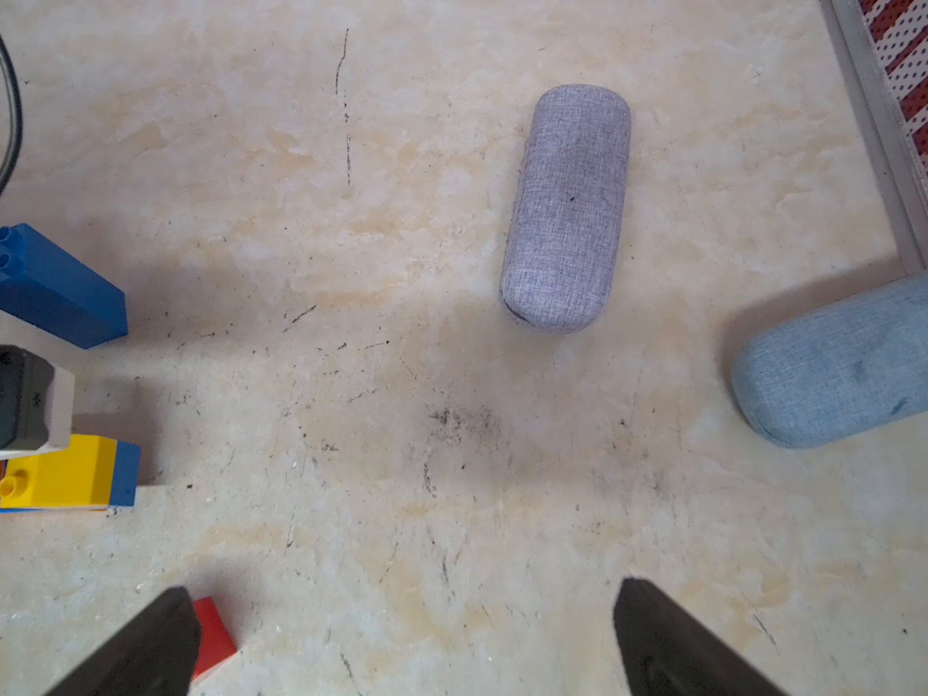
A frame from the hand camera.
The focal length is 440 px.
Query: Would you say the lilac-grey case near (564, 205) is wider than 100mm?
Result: No
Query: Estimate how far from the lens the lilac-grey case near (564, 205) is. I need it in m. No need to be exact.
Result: The lilac-grey case near (564, 205) lies at roughly 0.26m from the camera.
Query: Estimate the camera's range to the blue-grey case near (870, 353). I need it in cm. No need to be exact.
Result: The camera is separated from the blue-grey case near (870, 353) by 22cm.
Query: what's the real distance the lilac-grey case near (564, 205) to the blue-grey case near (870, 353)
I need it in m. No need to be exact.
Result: Between the lilac-grey case near (564, 205) and the blue-grey case near (870, 353), the distance is 0.17m.
